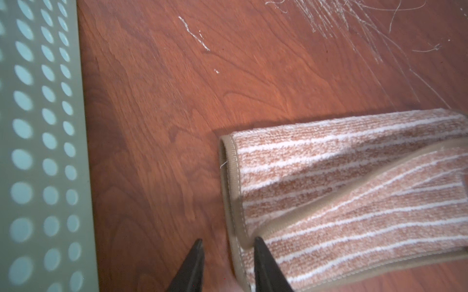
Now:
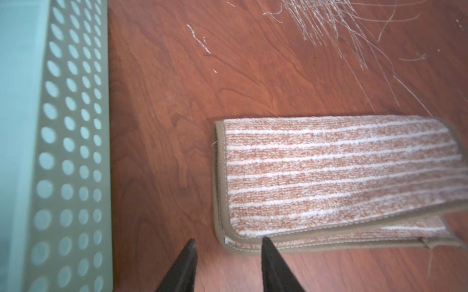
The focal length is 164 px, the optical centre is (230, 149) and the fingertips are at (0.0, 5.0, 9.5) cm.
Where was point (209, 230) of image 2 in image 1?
[227, 272]
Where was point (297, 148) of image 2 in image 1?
[321, 159]
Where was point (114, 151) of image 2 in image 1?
[96, 182]
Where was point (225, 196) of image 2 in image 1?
[242, 227]
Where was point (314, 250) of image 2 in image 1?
[353, 280]
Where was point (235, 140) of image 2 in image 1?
[250, 160]
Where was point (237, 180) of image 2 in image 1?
[254, 206]
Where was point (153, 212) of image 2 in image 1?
[154, 257]
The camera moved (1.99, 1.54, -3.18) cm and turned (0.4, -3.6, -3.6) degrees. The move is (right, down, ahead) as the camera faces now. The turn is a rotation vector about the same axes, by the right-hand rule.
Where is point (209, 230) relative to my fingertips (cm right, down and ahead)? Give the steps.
Match in image 1: (227, 272)
Lens distortion: small
With the camera's turn undone = (227, 272) rotated by (-0.4, 3.6, 3.6) degrees = (230, 274)
Parallax in y = 274 - 230 = 44 px
Pixels from centre = 274 - 149 = 125 px
Depth = (focal length * move down - pixels from centre * move ahead) / parallax = (164 * 1.54 - 125 * (-3.18)) / 44 = (252.56 - (-397.5)) / 44 = 650.06 / 44 = 14.8 cm
Right of the camera ≈ -1.9 cm
Down from the camera ≈ 6.9 cm
From the fingertips = (right, down, depth) - fingertips = (-1.9, 6.9, 14.8) - (0.0, 5.0, 9.5) = (-1.9, 1.9, 5.3) cm
Between the fingers? no
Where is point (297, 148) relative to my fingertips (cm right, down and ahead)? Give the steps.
Match in image 1: (321, 159)
Lens distortion: small
With the camera's turn undone = (321, 159) rotated by (-0.4, 3.6, 3.6) degrees = (334, 167)
Parallax in x = 334 - 297 = 37 px
Pixels from centre = 334 - 230 = 104 px
Depth = (focal length * move right - pixels from centre * move ahead) / parallax = (164 * 1.99 - 104 * (-3.18)) / 37 = (326.36 - (-330.72)) / 37 = 657.08 / 37 = 17.8 cm
Right of the camera = (x - centre x) * depth / focal length = (297 - 230) * 17.8 / 164 = 7.3 cm
Down from the camera = (y - centre y) * depth / focal length = (148 - 149) * 17.8 / 164 = -0.1 cm
From the fingertips = (right, down, depth) - fingertips = (7.3, -0.1, 17.8) - (0.0, 5.0, 9.5) = (7.3, -5.1, 8.3) cm
Between the fingers? no
